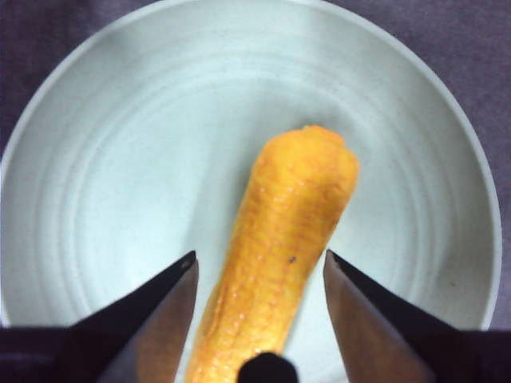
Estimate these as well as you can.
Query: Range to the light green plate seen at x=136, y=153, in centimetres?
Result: 16.3 cm
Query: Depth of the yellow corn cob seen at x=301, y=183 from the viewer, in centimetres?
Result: 12.7 cm
